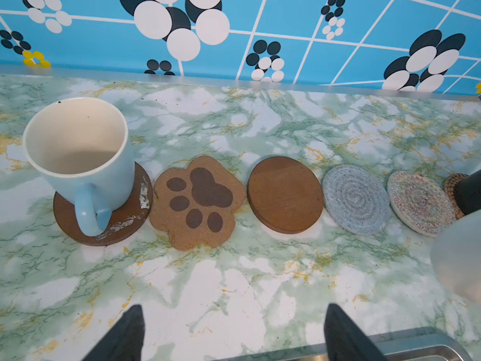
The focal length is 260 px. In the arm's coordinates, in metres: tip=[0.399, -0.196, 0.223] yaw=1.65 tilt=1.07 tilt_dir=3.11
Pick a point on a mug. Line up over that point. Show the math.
Mug: at (77, 148)
Going straight down, the gripper lands at: (189, 343)
Gap right in the picture ≈ -0.140 m
Gap up in the picture ≈ 0.166 m
Picture right, in the arm's axes = (cos(yaw), sin(yaw)) = (cos(1.65), sin(1.65)) = (-0.079, 0.997)
Picture up, in the arm's axes = (-sin(yaw), cos(yaw)) = (-0.997, -0.079)
Move = gap right * picture right + gap up * picture up = -0.140 * (-0.079, 0.997) + 0.166 * (-0.997, -0.079) = (-0.154, -0.153) m
Goal = tip + move = (0.399, -0.196) + (-0.154, -0.153) = (0.245, -0.349) m
Length of the move = sqrt((-0.154)^2 + (-0.153)^2) = 0.217 m
Lined up to begin with (within 0.02 m)? 0.217 >= 0.02, so no
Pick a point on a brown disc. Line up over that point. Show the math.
Brown disc: at (284, 188)
Going straight down, the gripper lands at: (189, 343)
Gap right in the picture ≈ 0.119 m
Gap up in the picture ≈ 0.177 m
Picture right, in the arm's axes = (cos(yaw), sin(yaw)) = (cos(1.65), sin(1.65)) = (-0.079, 0.997)
Picture up, in the arm's axes = (-sin(yaw), cos(yaw)) = (-0.997, -0.079)
Move = gap right * picture right + gap up * picture up = 0.119 * (-0.079, 0.997) + 0.177 * (-0.997, -0.079) = (-0.186, 0.105) m
Goal = tip + move = (0.399, -0.196) + (-0.186, 0.105) = (0.213, -0.091) m
Length of the move = sqrt((-0.186)^2 + 0.105^2) = 0.214 m
Lined up to begin with (within 0.02 m)? 0.214 >= 0.02, so no
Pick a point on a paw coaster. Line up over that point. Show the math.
Paw coaster: at (200, 194)
Going straight down, the gripper lands at: (189, 343)
Gap right in the picture ≈ 0.001 m
Gap up in the picture ≈ 0.159 m
Picture right, in the arm's axes = (cos(yaw), sin(yaw)) = (cos(1.65), sin(1.65)) = (-0.079, 0.997)
Picture up, in the arm's axes = (-sin(yaw), cos(yaw)) = (-0.997, -0.079)
Move = gap right * picture right + gap up * picture up = 0.001 * (-0.079, 0.997) + 0.159 * (-0.997, -0.079) = (-0.159, -0.012) m
Goal = tip + move = (0.399, -0.196) + (-0.159, -0.012) = (0.240, -0.208) m
Length of the move = sqrt((-0.159)^2 + (-0.012)^2) = 0.159 m
Lined up to begin with (within 0.02 m)? 0.159 >= 0.02, so no
